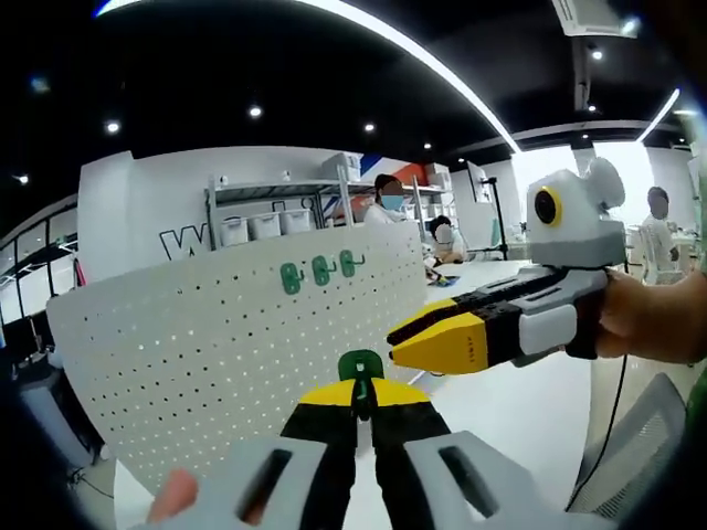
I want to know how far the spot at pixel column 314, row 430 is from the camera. Somewhere near 6.1 centimetres.
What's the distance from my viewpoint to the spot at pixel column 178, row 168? It's 186.1 centimetres away.
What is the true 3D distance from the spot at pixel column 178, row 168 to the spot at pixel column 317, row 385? Close to 283.8 centimetres.
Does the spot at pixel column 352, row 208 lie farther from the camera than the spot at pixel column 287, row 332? yes
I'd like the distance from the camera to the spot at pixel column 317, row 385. About 34.4 centimetres from the camera.
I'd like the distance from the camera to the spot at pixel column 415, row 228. Estimated at 51.3 centimetres.
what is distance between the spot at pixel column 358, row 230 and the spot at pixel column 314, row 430 Somewhere around 36.0 centimetres.
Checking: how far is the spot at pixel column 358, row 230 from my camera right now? It's roughly 40.0 centimetres from the lens.
